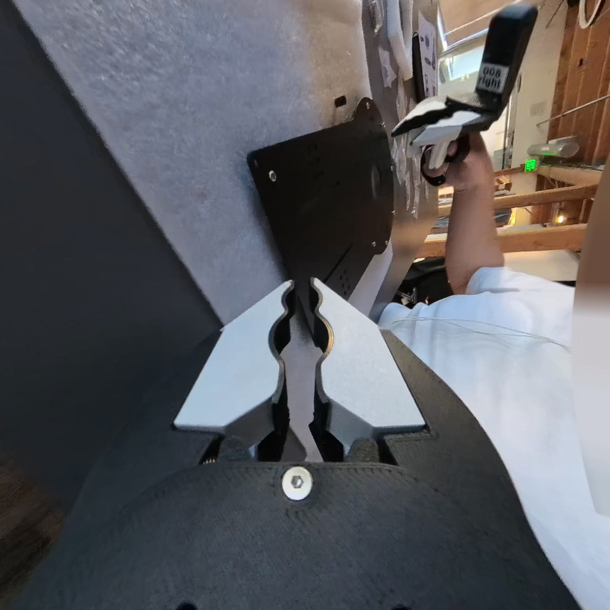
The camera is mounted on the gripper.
Would you say the point at (105, 138) lies more than 50 mm from where the camera is? (Y/N) Y
Would you say the point at (423, 45) lies more than 290 mm from where the camera is? (Y/N) Y
Would you say the point at (370, 7) lies more than 500 mm from where the camera is? (Y/N) N
Would you say the point at (436, 200) lies more than 2000 mm from where the camera is? (Y/N) N
Would you say the point at (110, 230) lies more than 68 mm from where the camera is? (Y/N) Y
Would you say the point at (308, 147) lies more than 370 mm from where the camera is? (Y/N) N
The point at (105, 138) to the point at (370, 7), how far? In mm, please. Leave out the unit. 385
Give me the depth of the point at (36, 479). In mm, please. Leave out the unit. 73
